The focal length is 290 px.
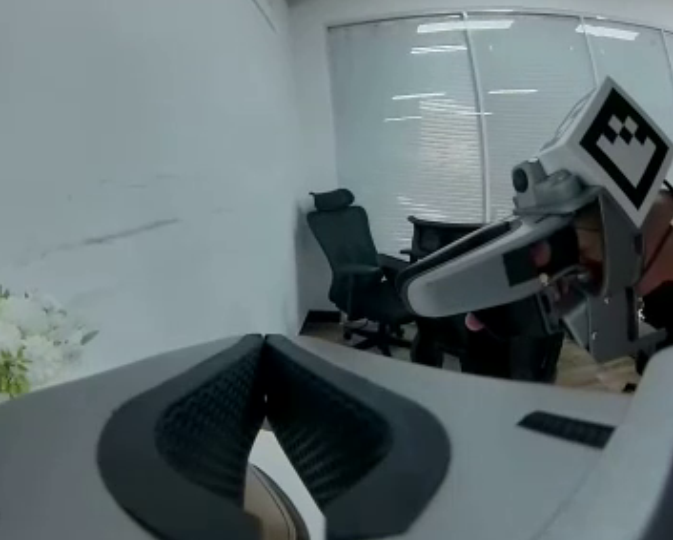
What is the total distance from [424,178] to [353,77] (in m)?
0.898

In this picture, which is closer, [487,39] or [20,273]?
[20,273]

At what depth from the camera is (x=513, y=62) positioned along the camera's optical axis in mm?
1666

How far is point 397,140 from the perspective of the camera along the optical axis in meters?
1.946

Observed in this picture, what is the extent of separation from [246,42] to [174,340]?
118.3 cm

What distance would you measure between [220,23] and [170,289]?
2.969ft

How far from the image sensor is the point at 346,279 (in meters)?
1.583

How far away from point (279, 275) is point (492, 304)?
1.411 meters

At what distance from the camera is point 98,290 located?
1.327 feet

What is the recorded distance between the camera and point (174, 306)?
0.640m

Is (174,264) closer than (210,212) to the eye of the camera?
Yes

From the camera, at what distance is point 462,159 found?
6.443ft

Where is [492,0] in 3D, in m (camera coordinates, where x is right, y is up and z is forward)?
(1.311, 1.838, 1.501)

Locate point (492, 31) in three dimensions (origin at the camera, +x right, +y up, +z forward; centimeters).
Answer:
(126.0, 160.5, 159.6)

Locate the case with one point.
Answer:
(273,518)

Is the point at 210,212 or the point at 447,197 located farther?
the point at 447,197

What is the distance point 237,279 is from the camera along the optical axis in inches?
39.42

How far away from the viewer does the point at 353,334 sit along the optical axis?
2088 mm
